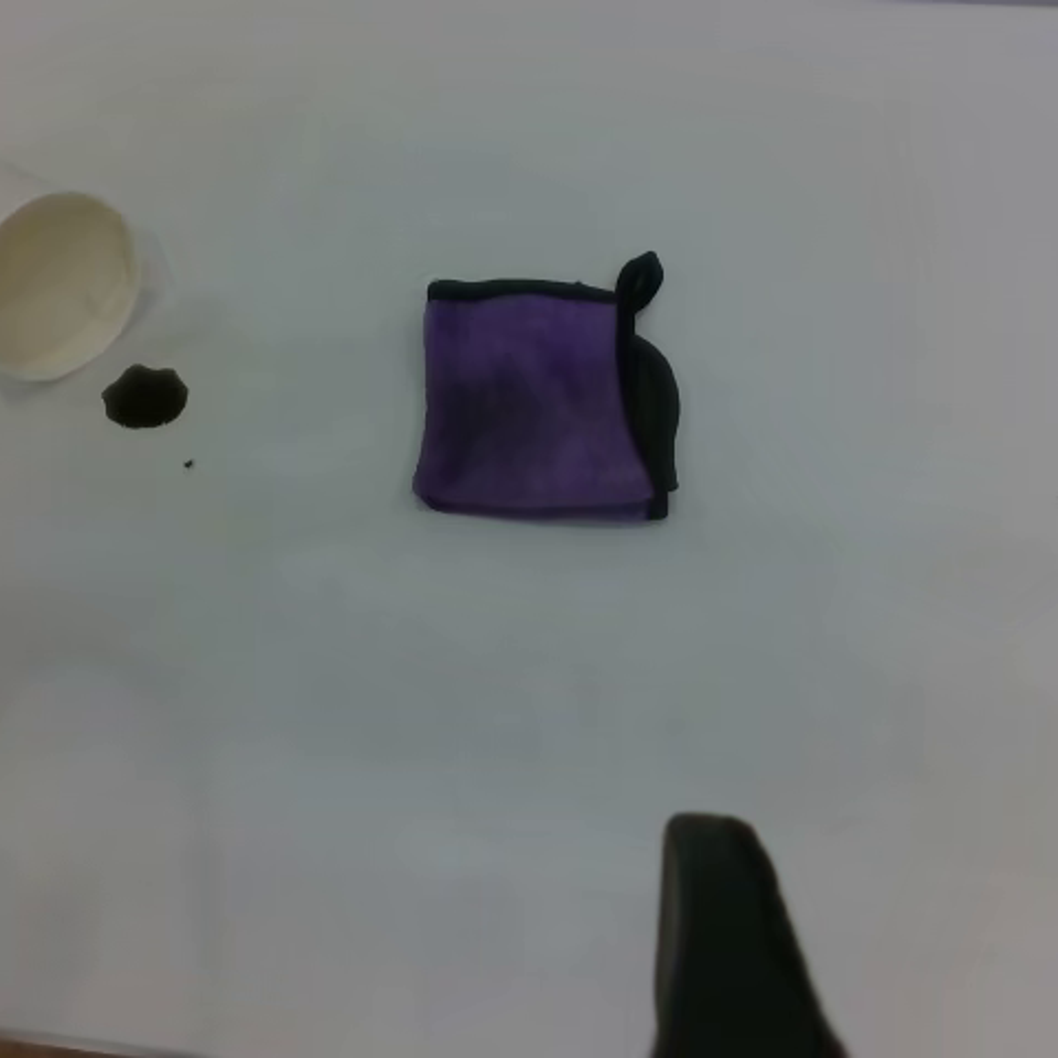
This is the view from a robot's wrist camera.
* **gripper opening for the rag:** 109 mm.
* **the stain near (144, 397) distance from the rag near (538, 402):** 179 mm.
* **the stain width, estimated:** 39 mm.
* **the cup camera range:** 620 mm.
